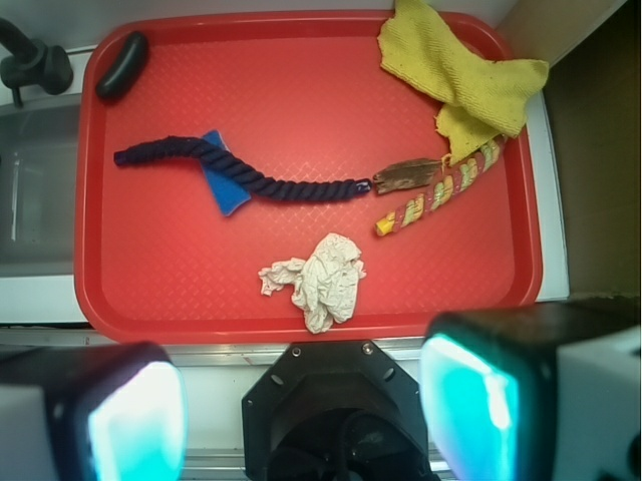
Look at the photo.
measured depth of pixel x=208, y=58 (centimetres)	30.7
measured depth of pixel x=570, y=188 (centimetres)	29.7
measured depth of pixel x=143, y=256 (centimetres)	28.9
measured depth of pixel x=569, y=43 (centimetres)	25.9
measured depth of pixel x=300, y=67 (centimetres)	30.8
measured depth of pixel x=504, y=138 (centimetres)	30.1
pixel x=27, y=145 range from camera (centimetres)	29.8
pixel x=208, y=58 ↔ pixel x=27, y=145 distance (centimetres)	19.5
